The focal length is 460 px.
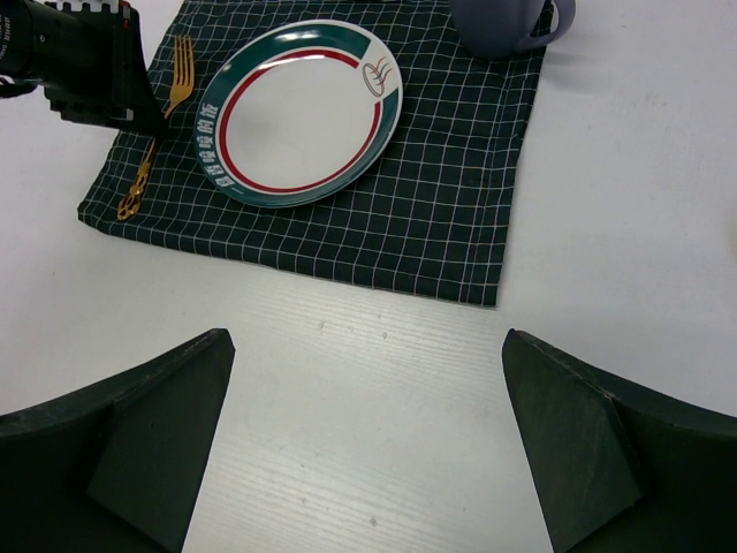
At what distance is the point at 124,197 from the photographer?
0.450m

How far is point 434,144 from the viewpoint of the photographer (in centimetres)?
38.1

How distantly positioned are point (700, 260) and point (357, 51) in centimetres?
33.2

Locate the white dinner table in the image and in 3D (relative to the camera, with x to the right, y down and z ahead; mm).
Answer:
(380, 403), at (12, 96, 337)

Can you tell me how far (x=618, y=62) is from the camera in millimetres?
373

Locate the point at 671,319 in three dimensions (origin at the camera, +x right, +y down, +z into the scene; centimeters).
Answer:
(21.1, 3.1, 30.7)

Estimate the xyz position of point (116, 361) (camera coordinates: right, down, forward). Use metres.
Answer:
(-0.220, 0.077, 0.400)

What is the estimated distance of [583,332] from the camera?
0.318m

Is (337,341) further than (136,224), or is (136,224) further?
(136,224)

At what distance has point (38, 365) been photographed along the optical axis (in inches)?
16.47

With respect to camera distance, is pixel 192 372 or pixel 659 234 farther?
pixel 659 234

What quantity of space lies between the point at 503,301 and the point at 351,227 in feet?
0.447

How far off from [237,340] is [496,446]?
0.218 metres

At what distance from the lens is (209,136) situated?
0.428 meters

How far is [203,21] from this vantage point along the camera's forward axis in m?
0.501

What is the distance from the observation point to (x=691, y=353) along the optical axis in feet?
0.980

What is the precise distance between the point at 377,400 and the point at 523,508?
12.0 cm

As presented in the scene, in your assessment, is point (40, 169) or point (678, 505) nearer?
point (678, 505)
